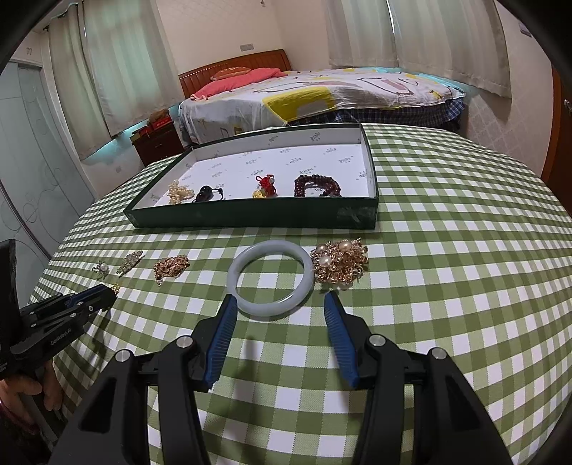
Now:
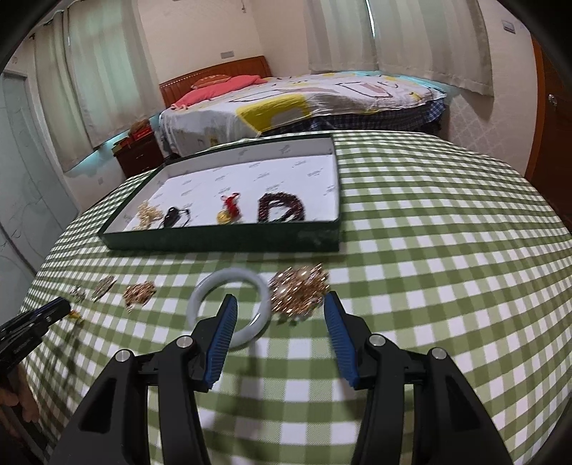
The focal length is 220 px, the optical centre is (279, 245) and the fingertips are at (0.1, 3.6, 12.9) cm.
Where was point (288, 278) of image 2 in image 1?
[330, 249]
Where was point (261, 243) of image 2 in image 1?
[299, 218]
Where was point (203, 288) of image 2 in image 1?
[241, 260]
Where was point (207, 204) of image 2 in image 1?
[240, 184]
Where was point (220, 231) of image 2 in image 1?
[258, 206]
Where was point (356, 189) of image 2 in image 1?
[386, 176]
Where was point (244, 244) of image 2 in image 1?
[283, 220]
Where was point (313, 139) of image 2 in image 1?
[343, 128]
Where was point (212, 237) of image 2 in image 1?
[249, 212]
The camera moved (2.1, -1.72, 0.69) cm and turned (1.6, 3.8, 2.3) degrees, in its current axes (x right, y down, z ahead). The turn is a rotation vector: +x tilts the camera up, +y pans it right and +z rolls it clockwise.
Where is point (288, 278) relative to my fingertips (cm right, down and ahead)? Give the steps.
In image 1: (330, 249)
Lens distortion: small
With the camera's turn undone = (330, 249) rotated by (-1.6, -3.8, -2.3) degrees = (315, 253)
Shift in x = 315 - 288 = 27 px
Pixels from centre = 315 - 279 = 36 px
Depth = (focal length * move right - pixels from centre * move ahead) / shift = (220 * 2.1 - 36 * 0.69) / 27 = (462 - 24.84) / 27 = 437.16 / 27 = 16.2 cm
Right of the camera = (x - centre x) * depth / focal length = (288 - 279) * 16.2 / 220 = 0.7 cm
Down from the camera = (y - centre y) * depth / focal length = (278 - 245) * 16.2 / 220 = 2.4 cm
Offset = (right, down, depth) - fingertips = (0.7, 2.4, 16.2) - (0.1, 3.6, 12.9) = (0.6, -1.2, 3.3) cm
Would the fingertips close on that exact spot? no
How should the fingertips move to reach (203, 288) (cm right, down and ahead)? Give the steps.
In image 1: (241, 260)
Lens distortion: too large to triangulate
Depth ≈ 17.3 cm
Right of the camera ≈ -6.3 cm
Down from the camera ≈ 3.6 cm
Offset = (right, down, depth) - fingertips = (-6.3, 3.6, 17.3) - (0.1, 3.6, 12.9) = (-6.4, 0.0, 4.4) cm
Would the fingertips close on that exact spot? no
